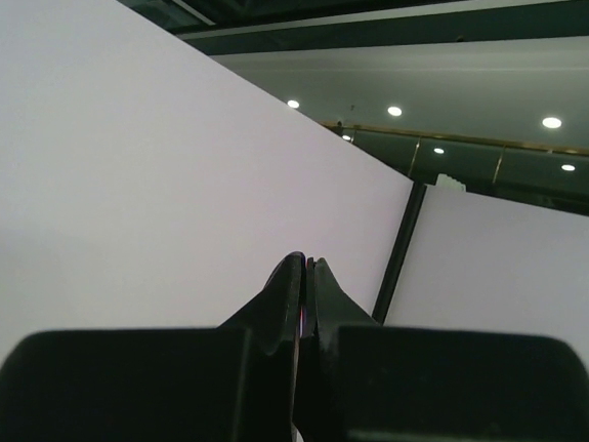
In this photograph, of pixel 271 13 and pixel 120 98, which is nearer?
pixel 120 98

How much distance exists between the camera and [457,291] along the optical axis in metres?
0.968

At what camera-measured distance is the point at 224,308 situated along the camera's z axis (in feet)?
2.217

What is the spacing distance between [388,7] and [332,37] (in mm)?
819

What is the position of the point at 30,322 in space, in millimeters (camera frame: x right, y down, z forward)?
(-303, 116, 461)

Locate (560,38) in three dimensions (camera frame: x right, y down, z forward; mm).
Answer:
(1369, -937, 2013)

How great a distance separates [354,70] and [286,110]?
8.542 ft

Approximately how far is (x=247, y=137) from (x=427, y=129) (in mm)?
3197

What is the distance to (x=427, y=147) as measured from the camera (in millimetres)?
3711

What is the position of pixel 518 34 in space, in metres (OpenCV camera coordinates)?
(1.224, -1.017, 2.143)

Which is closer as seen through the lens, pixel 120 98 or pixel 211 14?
pixel 120 98

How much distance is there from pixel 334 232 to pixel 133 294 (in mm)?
443

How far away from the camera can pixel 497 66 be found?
2389 millimetres

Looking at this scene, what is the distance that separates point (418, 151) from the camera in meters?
3.762

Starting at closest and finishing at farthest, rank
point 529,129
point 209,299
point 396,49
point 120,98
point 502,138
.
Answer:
1. point 120,98
2. point 209,299
3. point 396,49
4. point 529,129
5. point 502,138

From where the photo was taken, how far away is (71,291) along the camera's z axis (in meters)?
0.490

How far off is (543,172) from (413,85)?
1287mm

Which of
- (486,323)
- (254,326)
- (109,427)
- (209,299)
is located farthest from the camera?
(486,323)

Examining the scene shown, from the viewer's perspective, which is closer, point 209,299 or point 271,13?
point 209,299

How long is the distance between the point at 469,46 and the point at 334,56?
1.022 metres

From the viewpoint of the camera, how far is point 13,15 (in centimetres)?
40.6

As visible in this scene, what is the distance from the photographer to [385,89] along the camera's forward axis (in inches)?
124.65

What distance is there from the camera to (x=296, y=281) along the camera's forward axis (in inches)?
4.39
